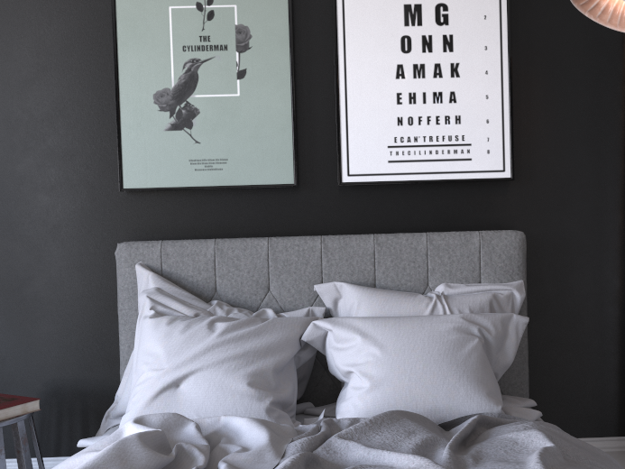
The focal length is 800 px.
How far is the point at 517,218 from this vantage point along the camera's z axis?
3585mm

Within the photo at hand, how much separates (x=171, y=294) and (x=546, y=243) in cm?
167

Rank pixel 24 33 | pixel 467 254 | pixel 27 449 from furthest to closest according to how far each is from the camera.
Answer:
1. pixel 24 33
2. pixel 467 254
3. pixel 27 449

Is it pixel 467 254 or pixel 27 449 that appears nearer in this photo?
pixel 27 449

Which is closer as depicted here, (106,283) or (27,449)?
(27,449)

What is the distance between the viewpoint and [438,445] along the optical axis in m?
2.41

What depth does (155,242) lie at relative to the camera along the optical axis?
3.53 metres

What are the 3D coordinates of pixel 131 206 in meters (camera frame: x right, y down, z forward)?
(-0.81, -0.13, 3.67)

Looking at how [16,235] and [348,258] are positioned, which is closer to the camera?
[348,258]

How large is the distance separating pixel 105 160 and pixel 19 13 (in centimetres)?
75

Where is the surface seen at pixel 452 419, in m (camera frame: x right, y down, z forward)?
(0.50, 0.66, 2.81)

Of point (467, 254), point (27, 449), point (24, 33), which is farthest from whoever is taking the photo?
point (24, 33)

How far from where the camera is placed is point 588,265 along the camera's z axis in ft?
11.7

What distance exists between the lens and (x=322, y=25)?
3603 mm

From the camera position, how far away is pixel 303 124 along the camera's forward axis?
3.62 metres

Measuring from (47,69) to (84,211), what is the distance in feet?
2.13

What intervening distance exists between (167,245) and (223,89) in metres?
0.73

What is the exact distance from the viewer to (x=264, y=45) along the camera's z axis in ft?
11.7

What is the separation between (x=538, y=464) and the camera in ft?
6.83

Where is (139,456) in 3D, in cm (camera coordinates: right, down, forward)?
(-45, 58, 212)

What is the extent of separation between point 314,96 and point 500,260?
3.62ft

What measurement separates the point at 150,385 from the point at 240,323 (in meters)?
0.41

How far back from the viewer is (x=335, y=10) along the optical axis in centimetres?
354
